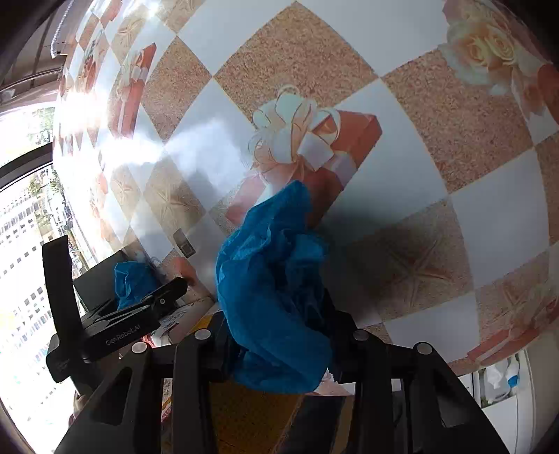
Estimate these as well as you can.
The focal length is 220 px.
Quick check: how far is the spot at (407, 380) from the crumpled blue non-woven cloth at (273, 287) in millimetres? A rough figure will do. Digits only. 66
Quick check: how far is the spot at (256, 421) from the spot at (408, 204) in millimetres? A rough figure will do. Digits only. 142
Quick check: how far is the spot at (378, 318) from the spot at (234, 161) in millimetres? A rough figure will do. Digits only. 133
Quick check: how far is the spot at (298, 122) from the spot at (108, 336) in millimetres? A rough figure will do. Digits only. 189
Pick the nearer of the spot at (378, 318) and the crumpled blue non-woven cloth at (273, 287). crumpled blue non-woven cloth at (273, 287)
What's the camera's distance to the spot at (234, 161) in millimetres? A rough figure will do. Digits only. 117
